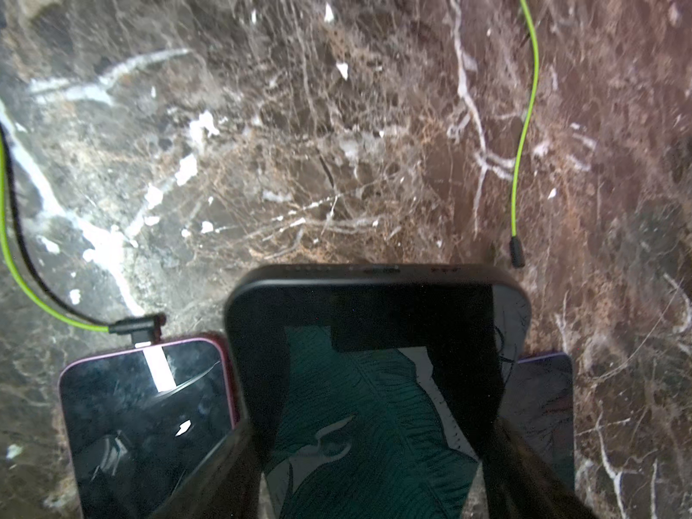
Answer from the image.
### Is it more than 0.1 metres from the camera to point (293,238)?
yes

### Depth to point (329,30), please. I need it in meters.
0.167

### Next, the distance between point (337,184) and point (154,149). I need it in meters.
0.093

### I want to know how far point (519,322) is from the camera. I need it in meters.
0.063

